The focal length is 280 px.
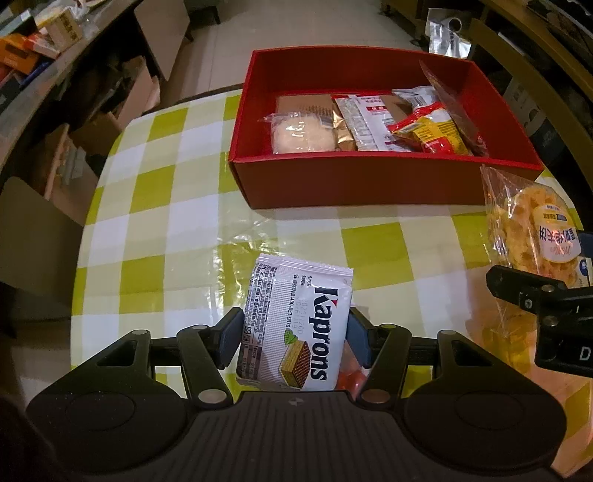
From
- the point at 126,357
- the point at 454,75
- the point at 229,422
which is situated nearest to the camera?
the point at 229,422

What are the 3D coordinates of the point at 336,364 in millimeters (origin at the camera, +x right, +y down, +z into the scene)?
(20, 58, 133)

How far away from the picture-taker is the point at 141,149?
0.301 metres

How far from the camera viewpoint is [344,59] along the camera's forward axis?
0.867ft

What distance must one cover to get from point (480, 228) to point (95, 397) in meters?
0.295

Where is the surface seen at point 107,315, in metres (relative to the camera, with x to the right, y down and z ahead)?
(-0.187, 0.063, 0.224)

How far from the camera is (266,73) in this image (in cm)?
28.4

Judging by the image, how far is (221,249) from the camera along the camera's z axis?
239 millimetres

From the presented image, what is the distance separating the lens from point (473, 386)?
0.183 ft

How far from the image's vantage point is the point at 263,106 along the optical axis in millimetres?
279

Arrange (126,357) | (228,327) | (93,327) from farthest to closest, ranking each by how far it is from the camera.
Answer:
(93,327)
(228,327)
(126,357)

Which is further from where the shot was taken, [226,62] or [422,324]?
[226,62]

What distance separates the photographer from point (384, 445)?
0.141 feet

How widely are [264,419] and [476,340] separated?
216 millimetres

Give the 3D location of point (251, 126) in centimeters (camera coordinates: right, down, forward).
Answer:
(-4.1, -11.3, 23.2)

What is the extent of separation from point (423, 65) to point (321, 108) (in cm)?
13.9

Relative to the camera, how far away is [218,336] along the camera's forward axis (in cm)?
10.5

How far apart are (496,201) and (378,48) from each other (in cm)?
23.9

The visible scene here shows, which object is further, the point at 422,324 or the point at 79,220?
the point at 79,220

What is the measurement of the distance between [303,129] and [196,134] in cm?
15.0

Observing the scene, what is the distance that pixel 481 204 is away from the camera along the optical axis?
234 millimetres

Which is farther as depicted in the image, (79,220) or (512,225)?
(79,220)

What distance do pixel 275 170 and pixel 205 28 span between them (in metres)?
1.365
